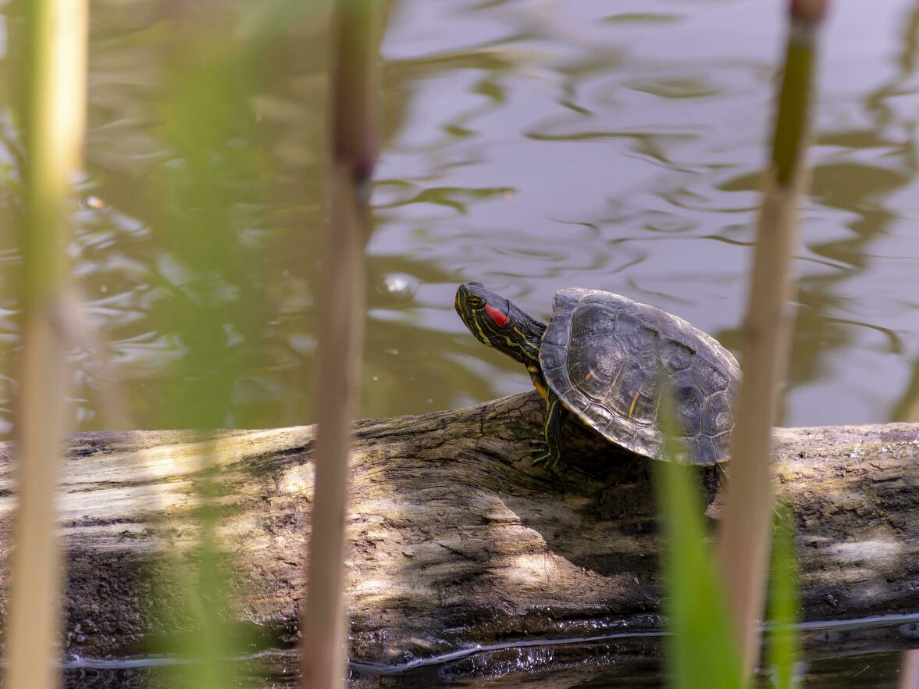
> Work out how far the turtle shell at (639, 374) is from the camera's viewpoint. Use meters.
approximately 1.12 meters
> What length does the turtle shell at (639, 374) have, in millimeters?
approximately 165 millimeters
